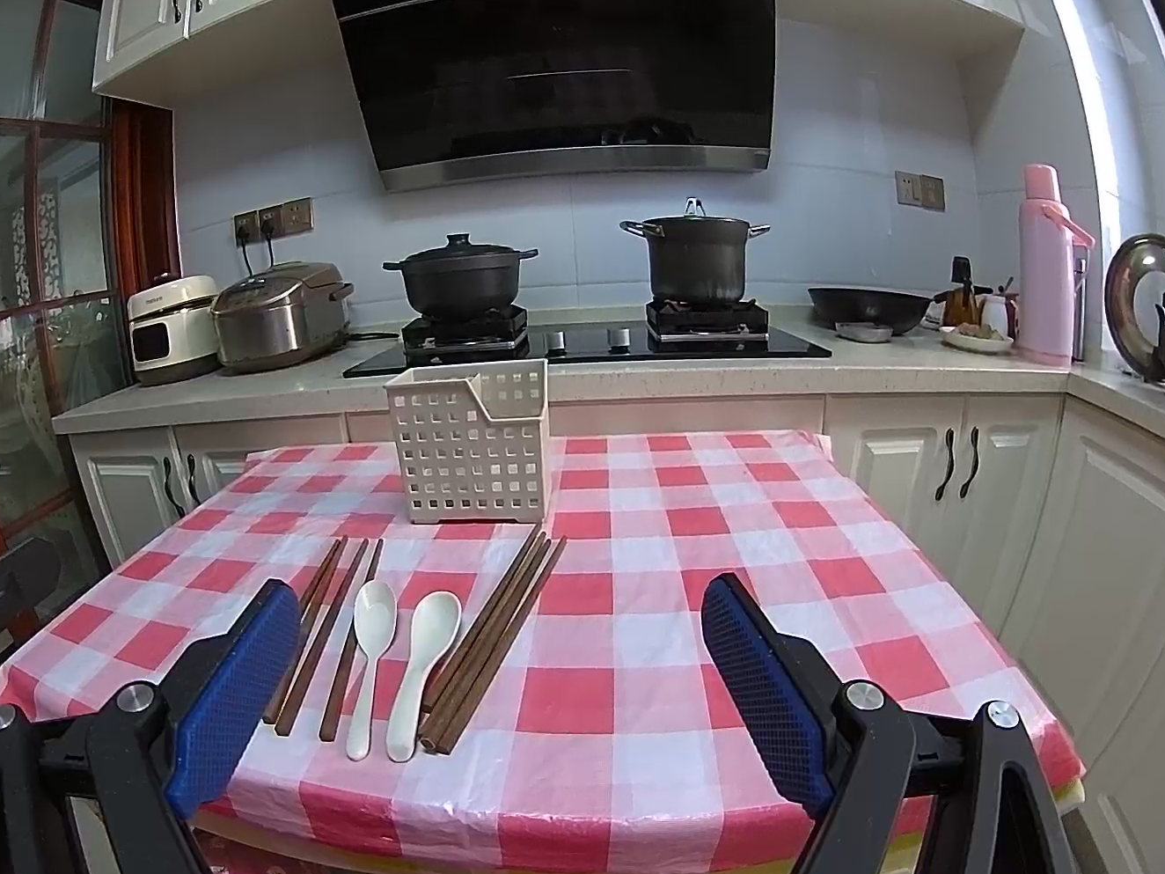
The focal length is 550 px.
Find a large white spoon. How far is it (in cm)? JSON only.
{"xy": [438, 611], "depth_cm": 37.8}
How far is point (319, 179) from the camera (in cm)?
126.6
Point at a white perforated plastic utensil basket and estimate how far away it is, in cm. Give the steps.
Location: (467, 428)
Opposite edges: (395, 444), (548, 441)
Size in the image = √((548 − 395)² + (444 − 441)²) = 153 px
Real size ≈ 14.7 cm
Distance from the camera = focal length × real size ÷ size in the image = 550 × 14.7 ÷ 153 = 52.8 cm
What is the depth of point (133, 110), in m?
1.153
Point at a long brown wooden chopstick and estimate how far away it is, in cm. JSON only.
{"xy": [350, 642], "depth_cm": 36.7}
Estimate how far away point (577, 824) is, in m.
0.216
